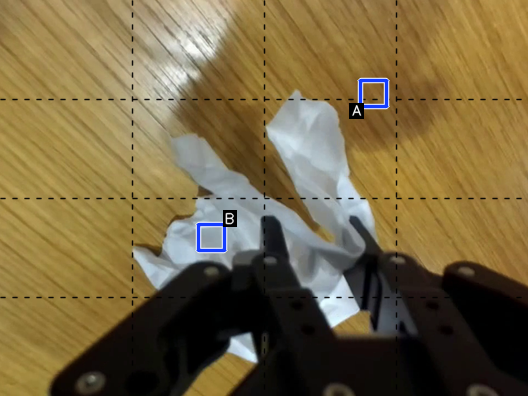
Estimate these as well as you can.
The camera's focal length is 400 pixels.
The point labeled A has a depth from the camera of 24cm.
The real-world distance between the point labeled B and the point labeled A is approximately 13cm.
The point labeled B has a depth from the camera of 25cm.
